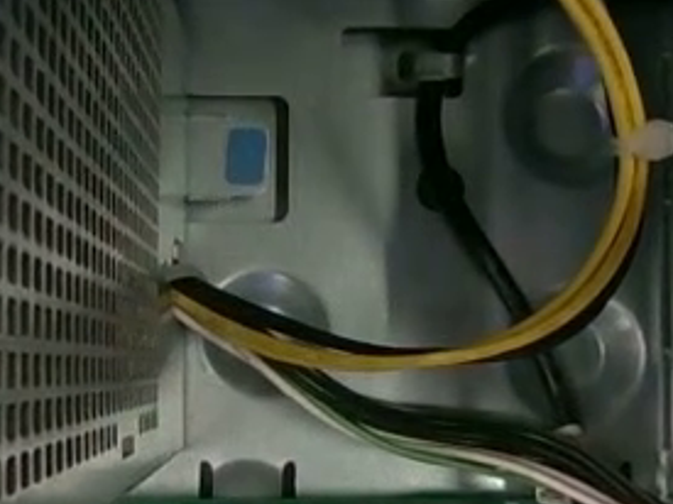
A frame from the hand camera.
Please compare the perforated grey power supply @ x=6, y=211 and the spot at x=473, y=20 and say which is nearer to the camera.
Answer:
perforated grey power supply @ x=6, y=211
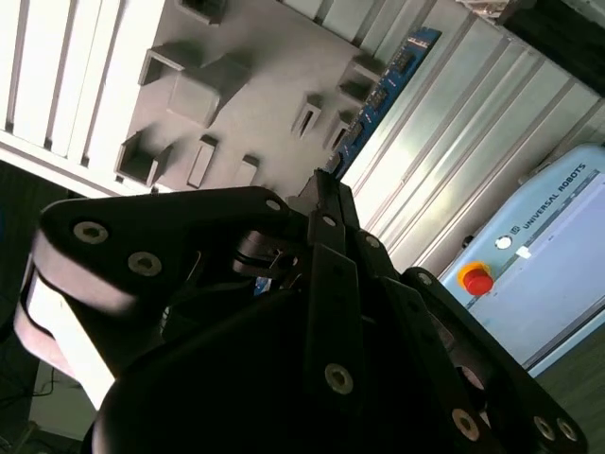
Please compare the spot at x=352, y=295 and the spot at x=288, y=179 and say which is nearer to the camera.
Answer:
spot at x=352, y=295
